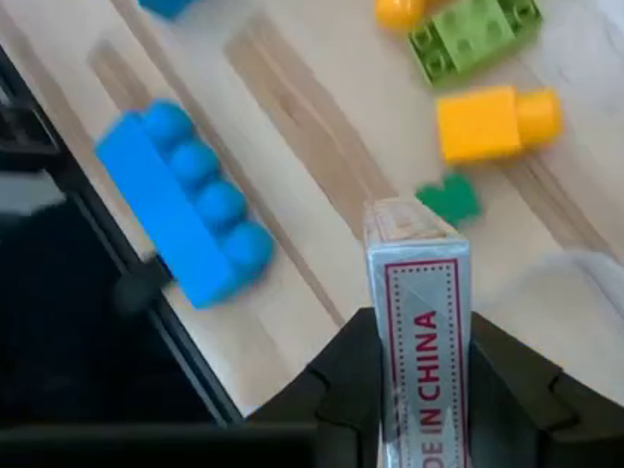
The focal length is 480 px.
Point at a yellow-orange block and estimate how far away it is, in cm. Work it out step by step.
Location: (495, 120)
Edges: (439, 133), (559, 110)
Size in the image = √((559 - 439)² + (133 - 110)²) = 122 px
True size ≈ 5.8 cm
Depth = focal length × true size / size in the image = 480 × 5.8 / 122 = 22.8 cm
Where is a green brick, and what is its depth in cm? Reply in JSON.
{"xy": [479, 30], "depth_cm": 24.1}
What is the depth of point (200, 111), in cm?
31.9
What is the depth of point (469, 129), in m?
0.236
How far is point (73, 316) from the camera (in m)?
0.366
